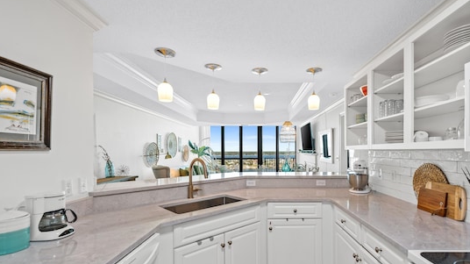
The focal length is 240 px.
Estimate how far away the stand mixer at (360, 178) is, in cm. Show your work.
Opposite edges: (357, 160), (359, 193)
Actual size ≈ 35.6 cm
Size in the image = sqrt((359 - 357)^2 + (193 - 160)^2) = 33 px
Distance from the camera = focal length * actual size / size in the image = 240 * 35.6 / 33 = 258.9 cm
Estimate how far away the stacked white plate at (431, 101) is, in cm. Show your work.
Opposite edges: (414, 102), (449, 96)
Actual size ≈ 23.3 cm
Size in the image = sqrt((449 - 414)^2 + (102 - 96)^2) = 36 px
Distance from the camera = focal length * actual size / size in the image = 240 * 23.3 / 36 = 155.3 cm
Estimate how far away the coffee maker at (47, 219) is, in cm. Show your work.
Opposite edges: (17, 209), (71, 209)
Actual size ≈ 27.9 cm
Size in the image = 71 - 17 = 54 px
Distance from the camera = focal length * actual size / size in the image = 240 * 27.9 / 54 = 124.0 cm
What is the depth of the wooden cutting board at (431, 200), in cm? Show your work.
Opposite edges: (417, 198), (446, 205)
Actual size ≈ 21.8 cm
Size in the image = sqrt((446 - 417)^2 + (205 - 198)^2) = 30 px
Distance from the camera = focal length * actual size / size in the image = 240 * 21.8 / 30 = 174.4 cm
